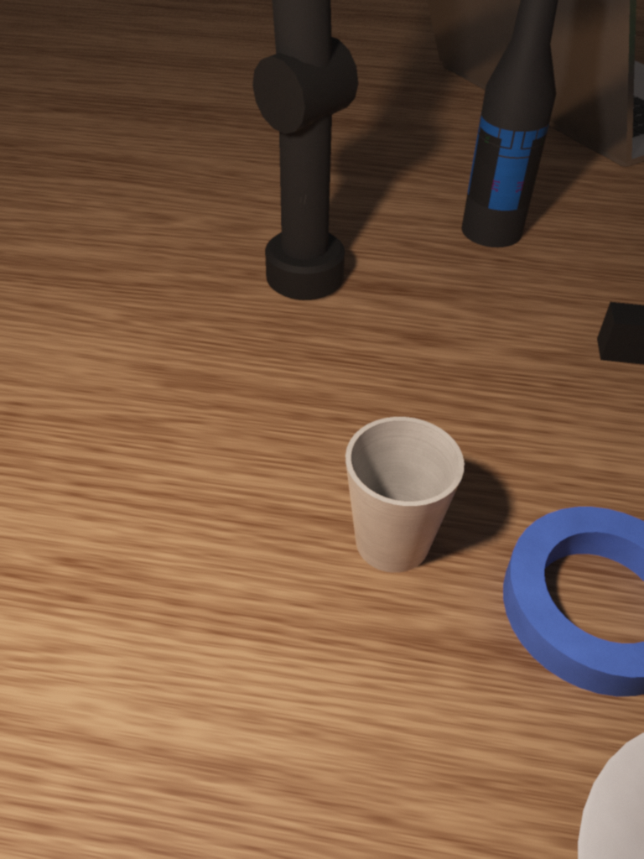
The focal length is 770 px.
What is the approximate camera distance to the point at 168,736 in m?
0.410

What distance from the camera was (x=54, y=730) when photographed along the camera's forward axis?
41.1 cm

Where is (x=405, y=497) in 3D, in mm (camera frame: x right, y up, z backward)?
(54, -45, -501)

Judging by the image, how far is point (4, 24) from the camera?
3.642ft

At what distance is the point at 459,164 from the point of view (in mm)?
850

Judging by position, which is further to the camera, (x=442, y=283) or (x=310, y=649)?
(x=442, y=283)

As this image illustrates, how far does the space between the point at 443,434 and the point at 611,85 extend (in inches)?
20.94

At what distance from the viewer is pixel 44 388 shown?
23.30 inches

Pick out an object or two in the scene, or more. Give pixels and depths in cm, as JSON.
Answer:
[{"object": "laptop", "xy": [578, 62], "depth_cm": 80.2}]

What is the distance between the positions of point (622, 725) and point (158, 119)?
80.7 centimetres

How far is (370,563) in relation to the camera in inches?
19.11

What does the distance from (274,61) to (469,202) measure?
26.0 cm

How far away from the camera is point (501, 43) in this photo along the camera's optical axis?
35.08 inches

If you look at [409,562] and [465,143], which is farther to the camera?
[465,143]

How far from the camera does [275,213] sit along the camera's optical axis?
77.3 cm

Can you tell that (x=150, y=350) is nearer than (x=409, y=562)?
No

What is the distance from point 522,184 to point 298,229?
215mm

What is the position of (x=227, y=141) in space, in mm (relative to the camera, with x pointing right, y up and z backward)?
(-108, 329, -877)
